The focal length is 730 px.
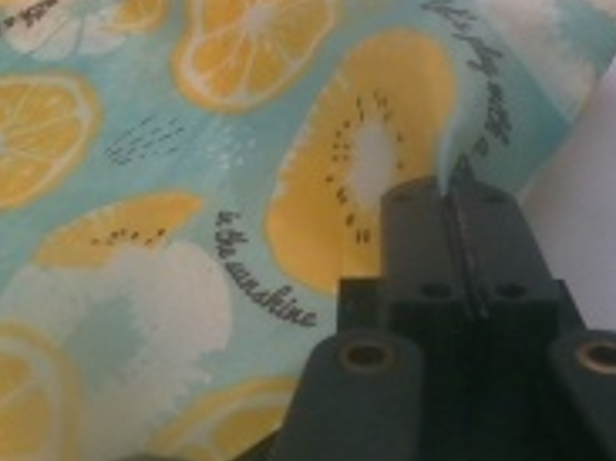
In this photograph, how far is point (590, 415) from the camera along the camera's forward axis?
0.060m

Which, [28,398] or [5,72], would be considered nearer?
[28,398]

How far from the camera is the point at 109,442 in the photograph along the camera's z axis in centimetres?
10.2

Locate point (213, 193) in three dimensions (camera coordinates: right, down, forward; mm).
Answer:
(-17, -7, 134)

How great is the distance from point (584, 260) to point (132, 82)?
0.351ft

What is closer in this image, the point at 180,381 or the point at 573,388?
the point at 573,388

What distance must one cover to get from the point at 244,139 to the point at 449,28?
44mm

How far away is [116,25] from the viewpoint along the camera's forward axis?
0.184 meters

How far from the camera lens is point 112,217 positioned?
0.454 ft

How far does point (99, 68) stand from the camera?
0.177m

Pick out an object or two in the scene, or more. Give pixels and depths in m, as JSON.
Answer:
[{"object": "cloth", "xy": [1, 159], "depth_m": 0.166}]

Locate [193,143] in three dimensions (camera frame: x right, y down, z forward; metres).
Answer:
(-0.023, -0.018, 0.149)

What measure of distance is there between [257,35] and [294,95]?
0.095ft

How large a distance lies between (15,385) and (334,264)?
0.160ft

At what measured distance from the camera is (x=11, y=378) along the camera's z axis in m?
0.110

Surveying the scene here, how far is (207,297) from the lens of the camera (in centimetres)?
11.5

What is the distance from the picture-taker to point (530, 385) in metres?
0.077

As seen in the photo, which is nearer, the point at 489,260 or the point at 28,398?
the point at 489,260
